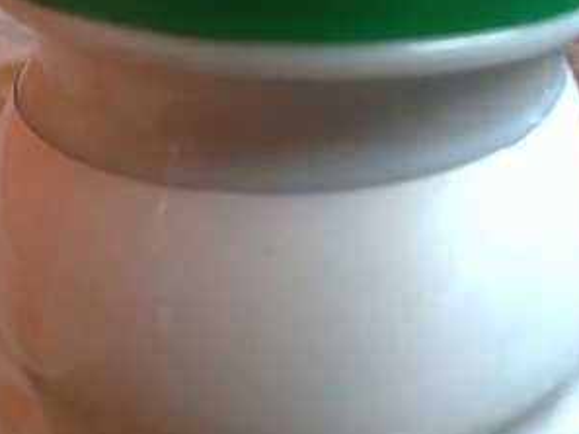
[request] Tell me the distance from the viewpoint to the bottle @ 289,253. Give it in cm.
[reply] 5.5 cm
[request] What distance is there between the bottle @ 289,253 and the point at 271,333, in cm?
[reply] 0.6 cm
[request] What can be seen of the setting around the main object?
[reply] Very little shows, only blurry patches of pinkish-brown at the edges.
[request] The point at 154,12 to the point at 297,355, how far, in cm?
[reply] 2.5 cm
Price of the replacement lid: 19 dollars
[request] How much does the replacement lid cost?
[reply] 19 dollars
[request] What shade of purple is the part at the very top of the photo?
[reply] It's green, not purple.
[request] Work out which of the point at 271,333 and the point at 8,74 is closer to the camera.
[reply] the point at 271,333
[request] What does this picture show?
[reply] It shows a blurry close-up of a glossy, rounded whitish object with a narrower neck and a green part at the top.
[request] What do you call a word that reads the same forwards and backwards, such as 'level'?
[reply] A palindrome
